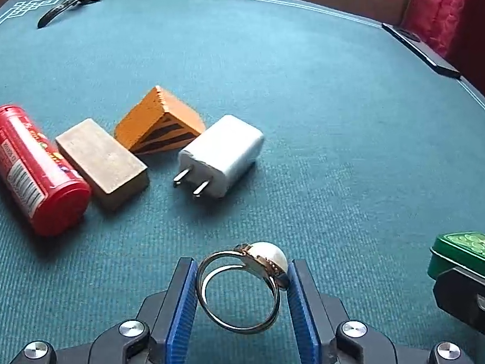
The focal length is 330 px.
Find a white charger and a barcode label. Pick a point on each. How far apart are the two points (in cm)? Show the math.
White charger: at (226, 149), depth: about 16.9 cm
Barcode label: at (27, 192), depth: about 12.7 cm
Gap across the image: about 9.3 cm
Depth gap = 16.9 - 12.7 = 4.2 cm
Total distance = sqrt(gap across the image^2 + depth gap^2) = sqrt(9.3^2 + 4.2^2) = 10.2 cm
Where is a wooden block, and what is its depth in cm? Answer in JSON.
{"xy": [115, 173], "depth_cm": 15.6}
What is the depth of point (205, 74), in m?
0.26
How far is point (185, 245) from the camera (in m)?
0.15
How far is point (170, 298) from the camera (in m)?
0.10
